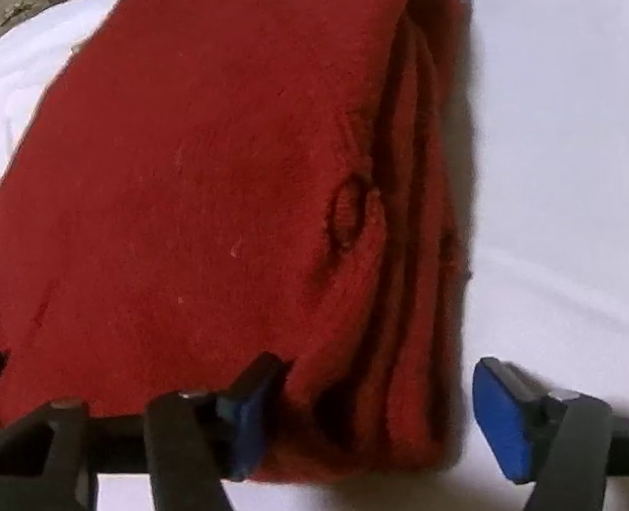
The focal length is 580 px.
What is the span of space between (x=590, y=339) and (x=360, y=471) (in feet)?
0.225

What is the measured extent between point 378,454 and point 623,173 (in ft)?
0.377

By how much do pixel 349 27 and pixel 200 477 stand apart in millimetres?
165

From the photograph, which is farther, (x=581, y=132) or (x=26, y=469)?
(x=581, y=132)

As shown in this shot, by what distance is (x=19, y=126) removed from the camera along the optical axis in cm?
39.4

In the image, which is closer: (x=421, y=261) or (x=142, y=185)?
(x=421, y=261)

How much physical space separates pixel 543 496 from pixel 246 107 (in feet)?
0.518

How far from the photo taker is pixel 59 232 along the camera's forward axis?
8.35 inches

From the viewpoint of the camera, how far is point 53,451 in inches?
3.00

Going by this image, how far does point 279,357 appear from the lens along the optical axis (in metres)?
0.145

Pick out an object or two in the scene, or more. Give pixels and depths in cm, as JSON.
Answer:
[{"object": "garment", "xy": [207, 188], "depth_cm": 17.9}]

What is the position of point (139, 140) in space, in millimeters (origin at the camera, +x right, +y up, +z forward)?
(-68, 43, 214)

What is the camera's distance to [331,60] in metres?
0.185

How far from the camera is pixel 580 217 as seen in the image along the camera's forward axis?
0.163 m

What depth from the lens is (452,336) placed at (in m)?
0.158

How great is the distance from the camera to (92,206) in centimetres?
20.8

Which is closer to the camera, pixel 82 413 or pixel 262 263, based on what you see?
pixel 82 413

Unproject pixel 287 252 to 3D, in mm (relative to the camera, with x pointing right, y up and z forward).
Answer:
(-7, 1, 156)
